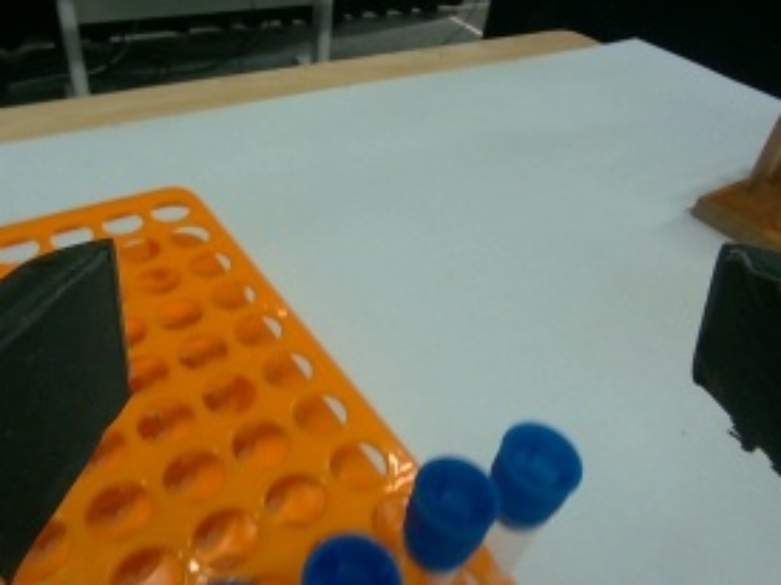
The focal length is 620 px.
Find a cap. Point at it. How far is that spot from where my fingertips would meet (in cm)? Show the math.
Where the fingertips would meet: at (405, 286), depth: about 11.4 cm
Cap: at (538, 464), depth: about 12.2 cm
Ahead = object depth - fingertip depth = 12.2 - 11.4 = 0.8 cm
Right of the fingertips: about 2.7 cm
Down from the fingertips: about 3.6 cm
Distance = sqrt(ahead^2 + right^2 + down^2) = sqrt(0.8^2 + 2.7^2 + 3.6^2) = 4.6 cm
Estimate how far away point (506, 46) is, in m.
0.72
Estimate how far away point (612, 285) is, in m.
0.36
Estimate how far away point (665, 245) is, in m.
0.39
